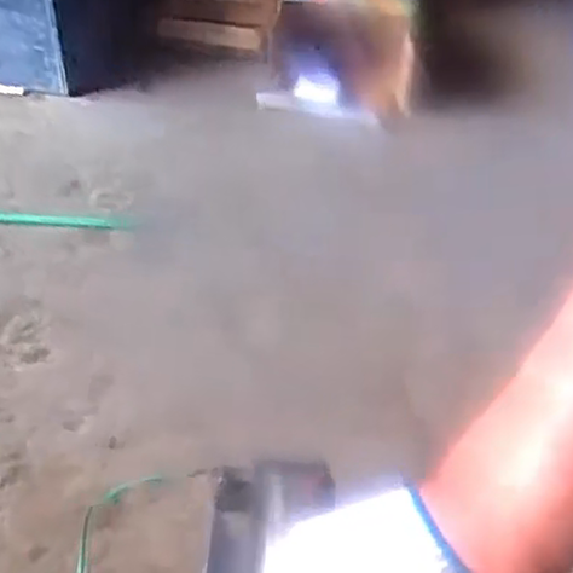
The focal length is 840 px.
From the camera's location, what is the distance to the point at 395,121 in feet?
2.872

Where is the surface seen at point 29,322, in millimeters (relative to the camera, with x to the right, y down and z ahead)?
(-208, 29, 672)

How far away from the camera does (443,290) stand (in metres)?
0.694

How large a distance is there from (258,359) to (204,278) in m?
0.099

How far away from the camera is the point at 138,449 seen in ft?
1.919

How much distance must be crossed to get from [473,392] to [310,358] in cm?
12.3

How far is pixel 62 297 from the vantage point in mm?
685

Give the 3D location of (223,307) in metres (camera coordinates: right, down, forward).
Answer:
(-0.051, 0.018, 0.677)

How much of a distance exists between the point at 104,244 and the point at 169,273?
0.077 m

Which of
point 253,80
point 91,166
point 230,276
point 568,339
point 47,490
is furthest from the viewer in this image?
point 253,80

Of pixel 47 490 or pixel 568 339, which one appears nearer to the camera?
pixel 568 339

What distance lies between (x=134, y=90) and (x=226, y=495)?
60.3 cm

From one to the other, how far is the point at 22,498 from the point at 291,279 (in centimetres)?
27.9

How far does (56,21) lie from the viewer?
0.870m

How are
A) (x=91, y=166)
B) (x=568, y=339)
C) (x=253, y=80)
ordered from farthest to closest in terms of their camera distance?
1. (x=253, y=80)
2. (x=91, y=166)
3. (x=568, y=339)

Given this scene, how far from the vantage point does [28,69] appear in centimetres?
92.6

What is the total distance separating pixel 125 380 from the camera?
616 millimetres

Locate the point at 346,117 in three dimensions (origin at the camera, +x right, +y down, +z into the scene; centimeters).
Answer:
(6.2, -17.5, 90.2)

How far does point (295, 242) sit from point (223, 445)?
22.0 centimetres

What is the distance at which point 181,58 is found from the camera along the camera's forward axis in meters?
0.953

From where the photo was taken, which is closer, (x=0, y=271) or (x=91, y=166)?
(x=0, y=271)

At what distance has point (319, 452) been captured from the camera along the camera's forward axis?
23.37 inches
